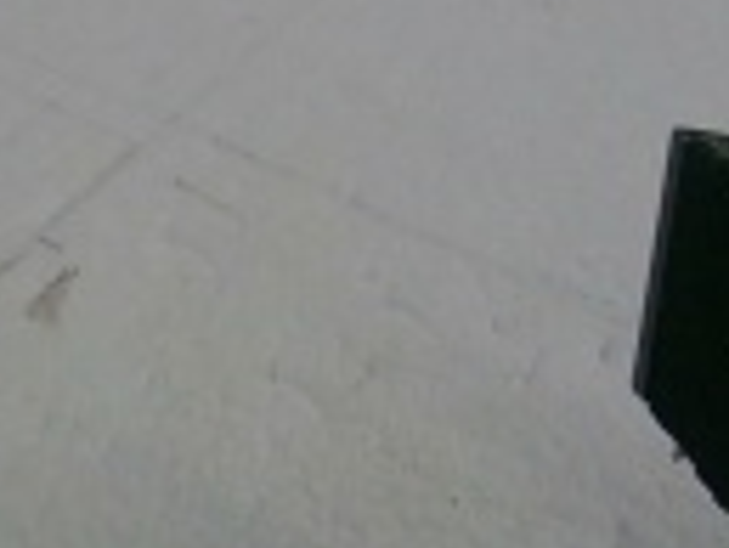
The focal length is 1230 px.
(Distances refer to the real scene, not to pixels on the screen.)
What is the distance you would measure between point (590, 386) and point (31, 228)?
8.1cm

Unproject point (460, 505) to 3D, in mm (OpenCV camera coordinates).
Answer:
(10, 26, 152)

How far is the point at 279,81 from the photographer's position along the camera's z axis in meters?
0.204

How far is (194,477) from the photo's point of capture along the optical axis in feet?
0.501

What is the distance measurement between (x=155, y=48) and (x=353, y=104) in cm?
3.7

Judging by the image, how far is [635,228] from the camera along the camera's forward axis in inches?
7.16

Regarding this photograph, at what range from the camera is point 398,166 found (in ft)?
0.623

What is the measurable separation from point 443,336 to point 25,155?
7.3cm

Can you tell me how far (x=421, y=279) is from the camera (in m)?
0.175

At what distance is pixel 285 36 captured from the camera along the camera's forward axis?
0.695 ft

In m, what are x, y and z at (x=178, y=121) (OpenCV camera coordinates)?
(-0.030, -0.025, 0.198)

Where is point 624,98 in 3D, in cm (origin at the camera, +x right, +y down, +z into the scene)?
(3.8, -2.7, 20.0)

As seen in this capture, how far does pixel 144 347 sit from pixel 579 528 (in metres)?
0.058

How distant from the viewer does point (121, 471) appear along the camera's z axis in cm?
15.3

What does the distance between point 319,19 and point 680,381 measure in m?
0.125

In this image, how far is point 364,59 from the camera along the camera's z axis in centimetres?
20.8

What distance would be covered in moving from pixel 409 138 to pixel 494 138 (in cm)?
1.2

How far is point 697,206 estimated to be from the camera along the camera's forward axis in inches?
3.98
